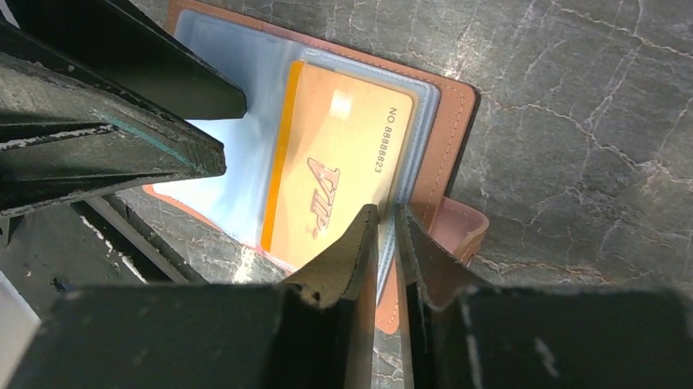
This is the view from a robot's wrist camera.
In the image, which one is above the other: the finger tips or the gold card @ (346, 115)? In the image, the gold card @ (346, 115) is above the finger tips.
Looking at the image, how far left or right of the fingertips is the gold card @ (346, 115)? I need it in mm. 16 millimetres left to line up with the gold card.
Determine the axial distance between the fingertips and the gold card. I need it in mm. Around 34 millimetres forward.
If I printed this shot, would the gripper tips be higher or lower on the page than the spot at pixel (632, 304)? In the shot, the gripper tips appear higher than the spot at pixel (632, 304).
